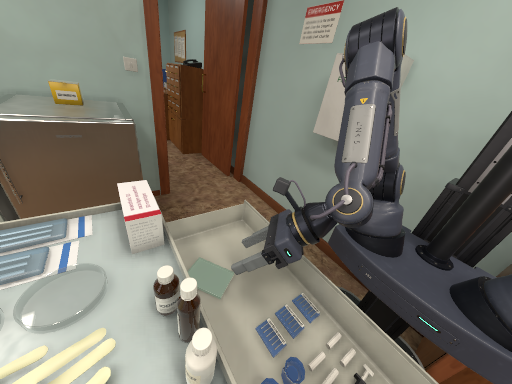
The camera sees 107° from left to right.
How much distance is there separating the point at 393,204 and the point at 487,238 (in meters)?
0.28

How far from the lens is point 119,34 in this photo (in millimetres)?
1244

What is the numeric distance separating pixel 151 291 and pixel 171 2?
4.85 meters

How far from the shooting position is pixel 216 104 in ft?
7.90

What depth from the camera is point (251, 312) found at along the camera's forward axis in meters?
0.40

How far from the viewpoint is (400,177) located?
49.4cm

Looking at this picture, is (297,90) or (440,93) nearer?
(440,93)

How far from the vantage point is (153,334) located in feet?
0.84

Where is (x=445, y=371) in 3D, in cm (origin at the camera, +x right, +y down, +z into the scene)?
(73.5, 69.6, 74.1)

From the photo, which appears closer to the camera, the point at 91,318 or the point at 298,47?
the point at 91,318

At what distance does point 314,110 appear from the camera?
1.47 m

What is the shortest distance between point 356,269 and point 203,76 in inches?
111.27

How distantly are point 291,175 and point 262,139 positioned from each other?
53.9 centimetres

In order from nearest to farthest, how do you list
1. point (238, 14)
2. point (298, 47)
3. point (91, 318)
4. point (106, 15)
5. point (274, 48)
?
point (91, 318) < point (106, 15) < point (298, 47) < point (274, 48) < point (238, 14)

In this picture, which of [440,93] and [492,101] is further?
[440,93]

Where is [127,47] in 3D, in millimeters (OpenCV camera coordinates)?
(-871, -979, 1295)

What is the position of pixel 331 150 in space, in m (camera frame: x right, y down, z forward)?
(0.557, -0.306, 1.408)

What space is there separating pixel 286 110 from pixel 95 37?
1.39m

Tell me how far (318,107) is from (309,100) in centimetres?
10.7

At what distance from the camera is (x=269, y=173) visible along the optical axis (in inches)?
79.64

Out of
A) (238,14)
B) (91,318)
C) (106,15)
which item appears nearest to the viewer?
(91,318)

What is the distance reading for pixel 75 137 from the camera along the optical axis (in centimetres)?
90.9

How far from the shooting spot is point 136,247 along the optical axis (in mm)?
352
